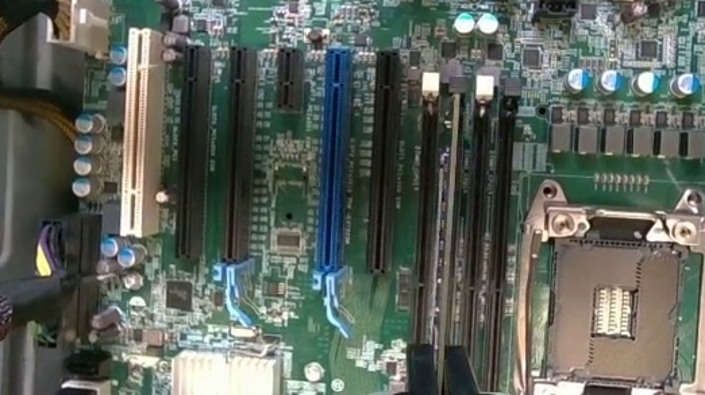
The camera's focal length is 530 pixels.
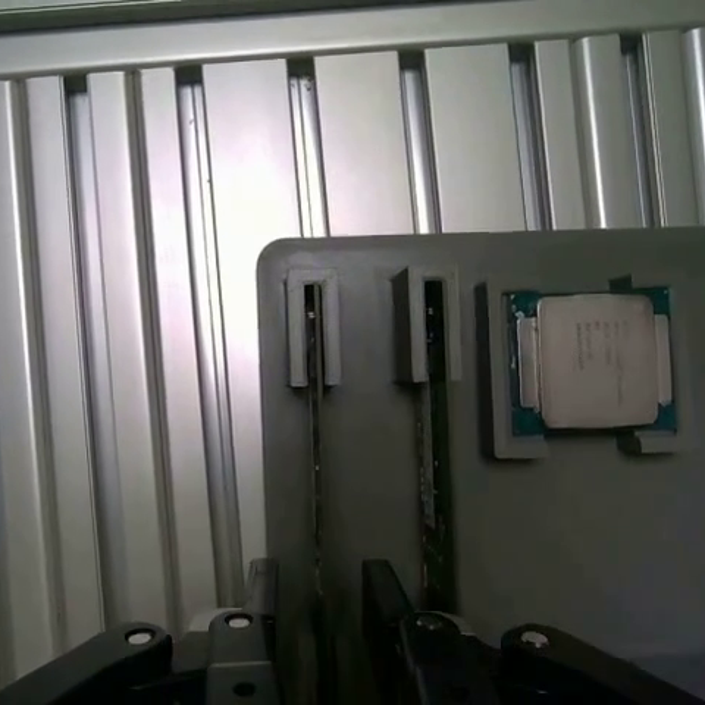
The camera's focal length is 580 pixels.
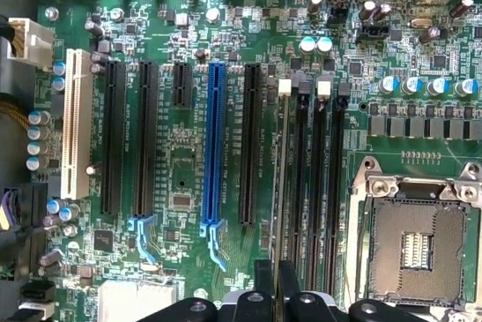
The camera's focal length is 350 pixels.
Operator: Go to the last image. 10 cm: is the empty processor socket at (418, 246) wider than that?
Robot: No.
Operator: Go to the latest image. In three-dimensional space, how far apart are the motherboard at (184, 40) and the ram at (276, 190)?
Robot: Roughly 10.4 cm in a straight line.
